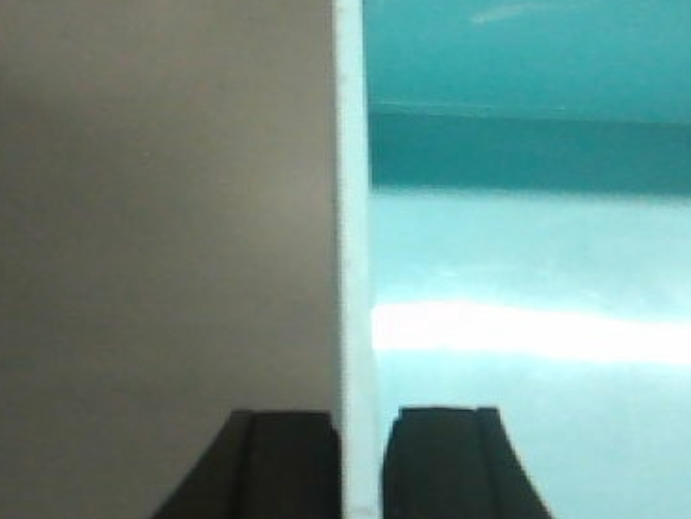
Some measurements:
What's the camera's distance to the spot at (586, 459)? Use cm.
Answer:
22.2
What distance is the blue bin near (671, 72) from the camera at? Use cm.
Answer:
25.4
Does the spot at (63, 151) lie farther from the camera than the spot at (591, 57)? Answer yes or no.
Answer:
yes
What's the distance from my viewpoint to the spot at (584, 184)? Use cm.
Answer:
24.4
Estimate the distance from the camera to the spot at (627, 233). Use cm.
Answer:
23.6
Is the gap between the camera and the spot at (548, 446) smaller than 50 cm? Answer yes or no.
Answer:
yes
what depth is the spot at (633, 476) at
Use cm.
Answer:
22.1
